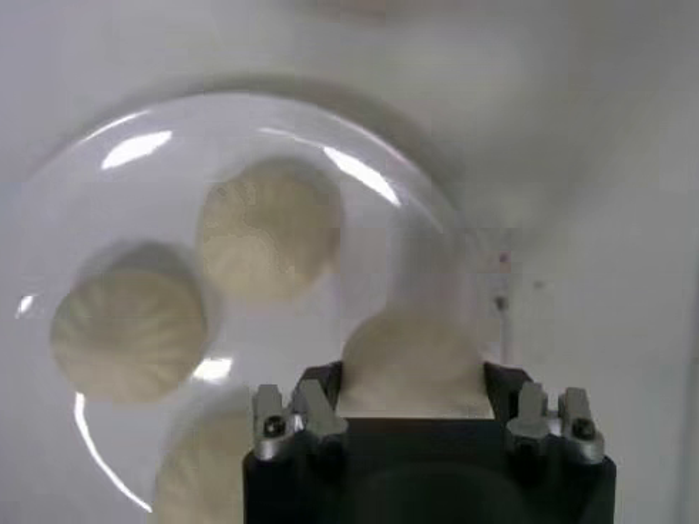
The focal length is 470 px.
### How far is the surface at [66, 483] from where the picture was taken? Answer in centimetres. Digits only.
31.8

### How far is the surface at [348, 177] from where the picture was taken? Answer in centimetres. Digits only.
31.3

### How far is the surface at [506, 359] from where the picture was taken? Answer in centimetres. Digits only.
33.5

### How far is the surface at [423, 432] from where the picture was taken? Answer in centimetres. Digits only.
15.5

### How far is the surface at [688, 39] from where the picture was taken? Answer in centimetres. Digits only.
34.1

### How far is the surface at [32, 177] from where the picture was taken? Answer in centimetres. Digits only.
32.3

